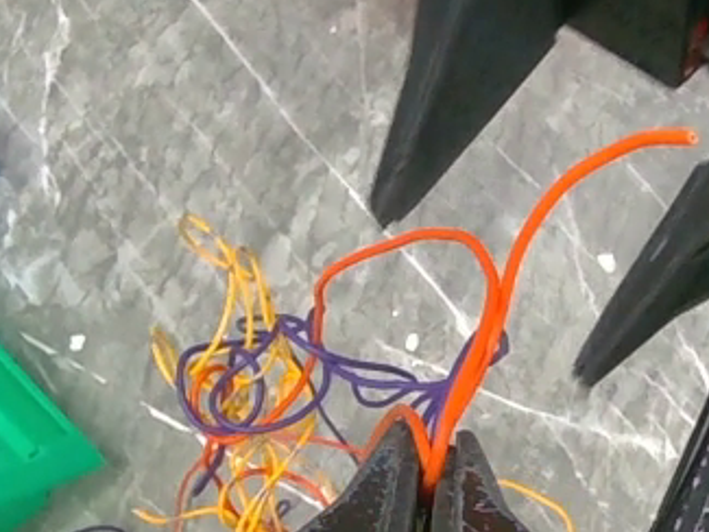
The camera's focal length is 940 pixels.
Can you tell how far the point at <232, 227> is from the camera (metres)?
0.442 m
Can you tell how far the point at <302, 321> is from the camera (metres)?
0.424 m
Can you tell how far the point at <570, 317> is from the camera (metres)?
0.437 m
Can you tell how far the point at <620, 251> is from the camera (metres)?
0.454 m
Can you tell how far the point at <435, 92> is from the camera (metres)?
0.228 m
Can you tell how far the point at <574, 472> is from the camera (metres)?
0.406 m
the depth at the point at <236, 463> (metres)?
0.396 m
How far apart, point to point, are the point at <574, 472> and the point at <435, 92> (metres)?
0.236 m
